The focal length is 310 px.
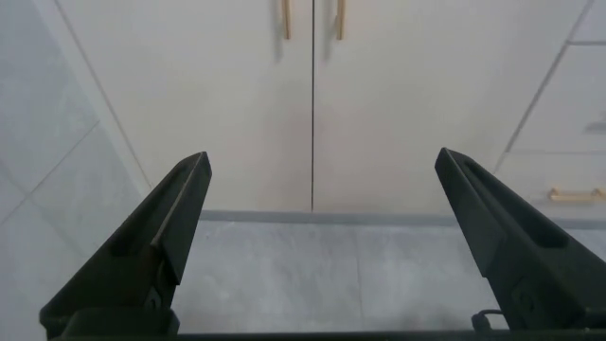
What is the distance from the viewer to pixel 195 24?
480mm

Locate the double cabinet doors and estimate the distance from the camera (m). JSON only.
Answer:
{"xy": [312, 95], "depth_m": 0.568}

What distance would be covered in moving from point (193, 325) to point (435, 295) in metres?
0.597

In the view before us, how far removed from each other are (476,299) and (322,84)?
0.654 metres

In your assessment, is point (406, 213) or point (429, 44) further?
point (406, 213)

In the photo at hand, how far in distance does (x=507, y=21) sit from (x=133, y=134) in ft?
2.299

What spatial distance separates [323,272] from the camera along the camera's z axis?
827 millimetres

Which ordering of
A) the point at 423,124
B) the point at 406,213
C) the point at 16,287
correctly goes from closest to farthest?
the point at 16,287, the point at 423,124, the point at 406,213

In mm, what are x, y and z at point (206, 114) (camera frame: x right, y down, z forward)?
(-184, -118, 600)

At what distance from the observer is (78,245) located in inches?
22.33

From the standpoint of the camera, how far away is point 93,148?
601mm

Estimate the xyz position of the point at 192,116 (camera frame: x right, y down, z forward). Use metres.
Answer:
(-0.214, -0.113, 0.606)

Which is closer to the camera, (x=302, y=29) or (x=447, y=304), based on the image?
(x=302, y=29)

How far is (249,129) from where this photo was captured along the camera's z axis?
2.050ft

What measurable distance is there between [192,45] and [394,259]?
706 mm

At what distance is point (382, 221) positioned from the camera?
923 millimetres

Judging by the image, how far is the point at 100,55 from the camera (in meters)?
0.519

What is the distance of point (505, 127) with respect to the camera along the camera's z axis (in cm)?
60.6
